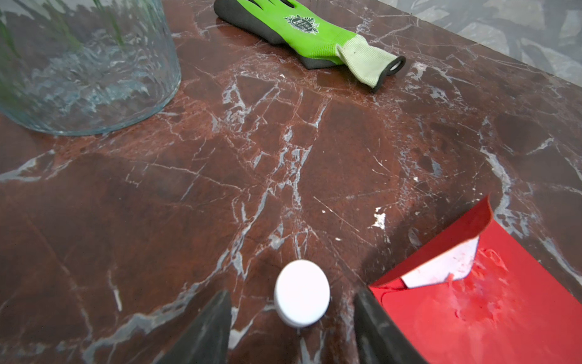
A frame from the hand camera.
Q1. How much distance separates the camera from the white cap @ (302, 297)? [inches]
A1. 3.4 inches

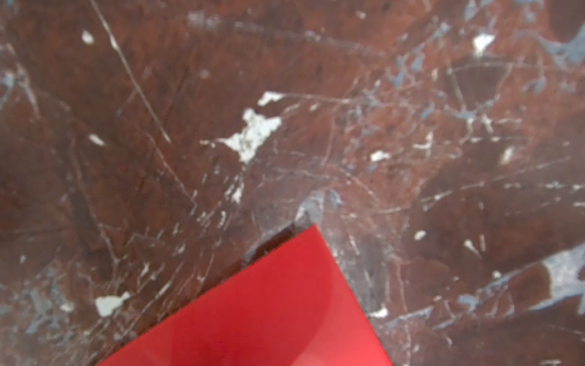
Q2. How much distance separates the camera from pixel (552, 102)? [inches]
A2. 4.0 inches

